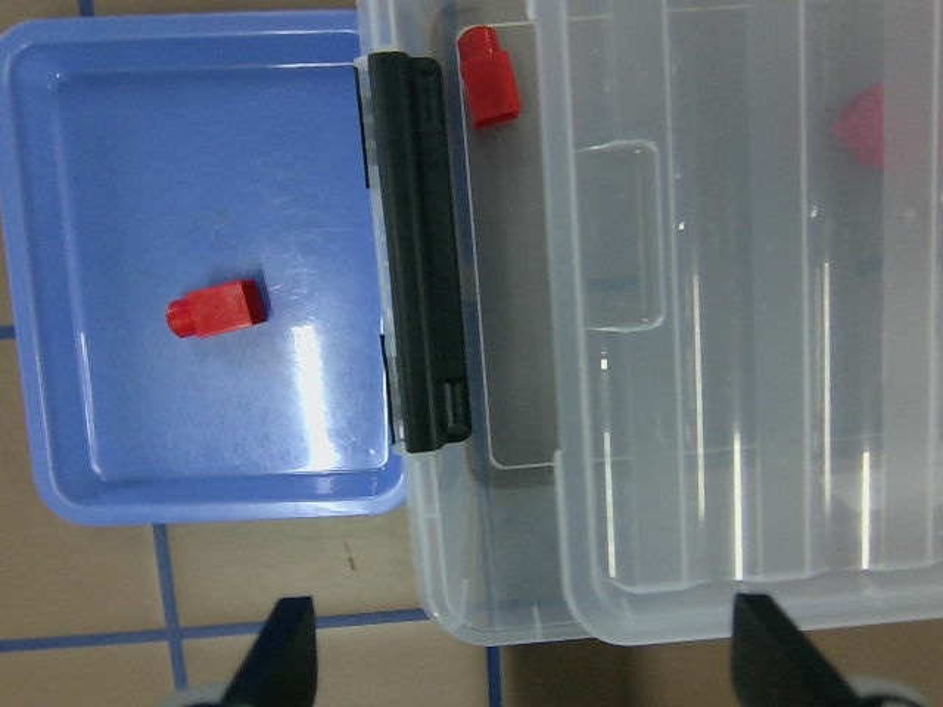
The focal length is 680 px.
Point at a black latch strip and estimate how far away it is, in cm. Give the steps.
Pixel: (407, 92)
Endpoints: (403, 53), (439, 446)
Size in pixels = √((439 − 403)² + (446 − 53)²) = 395 px
Physical size ≈ 17.5 cm
Depth = focal length × physical size / size in pixels = 680 × 17.5 / 395 = 30.1 cm
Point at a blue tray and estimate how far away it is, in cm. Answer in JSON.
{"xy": [181, 158], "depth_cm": 46.1}
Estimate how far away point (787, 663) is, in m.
0.119
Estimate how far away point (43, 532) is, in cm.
49.5
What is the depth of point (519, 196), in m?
0.470
